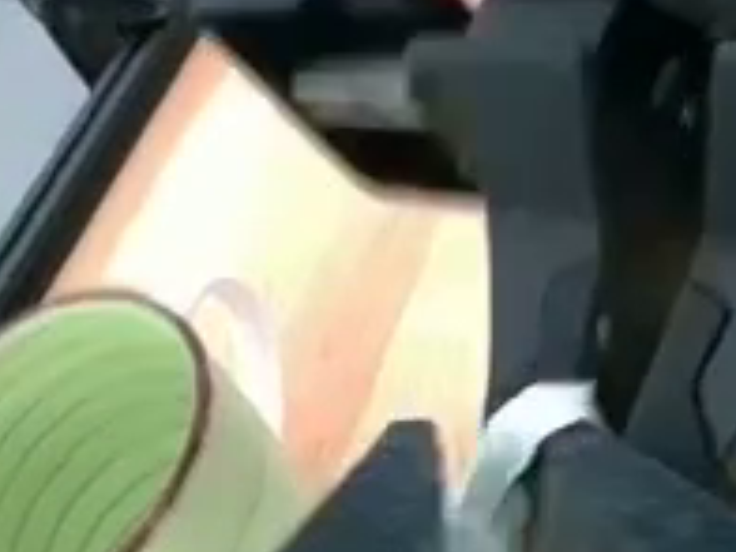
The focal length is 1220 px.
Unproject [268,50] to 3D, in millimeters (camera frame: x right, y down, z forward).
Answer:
(-15, -35, 187)

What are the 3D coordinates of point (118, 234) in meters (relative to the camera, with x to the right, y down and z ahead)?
(-0.099, -0.016, 0.482)

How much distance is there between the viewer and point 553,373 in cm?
13.5

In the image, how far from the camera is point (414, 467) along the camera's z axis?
0.095 metres

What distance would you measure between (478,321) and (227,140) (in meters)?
0.159

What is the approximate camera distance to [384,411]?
0.374 m

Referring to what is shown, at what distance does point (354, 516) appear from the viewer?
0.085 m

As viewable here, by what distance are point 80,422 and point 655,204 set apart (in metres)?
0.207

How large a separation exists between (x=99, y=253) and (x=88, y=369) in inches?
7.18

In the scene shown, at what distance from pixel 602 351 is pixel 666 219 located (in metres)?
0.021

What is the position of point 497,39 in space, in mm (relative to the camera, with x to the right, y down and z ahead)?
(16, -28, 146)

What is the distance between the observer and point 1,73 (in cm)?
242.9

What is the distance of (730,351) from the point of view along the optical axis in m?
0.123

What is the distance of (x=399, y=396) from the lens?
37.5 centimetres

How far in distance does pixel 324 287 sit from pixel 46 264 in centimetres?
12.7

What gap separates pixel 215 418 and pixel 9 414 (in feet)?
0.246

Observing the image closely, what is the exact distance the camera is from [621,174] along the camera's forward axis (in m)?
0.140

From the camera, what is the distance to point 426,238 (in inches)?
16.24
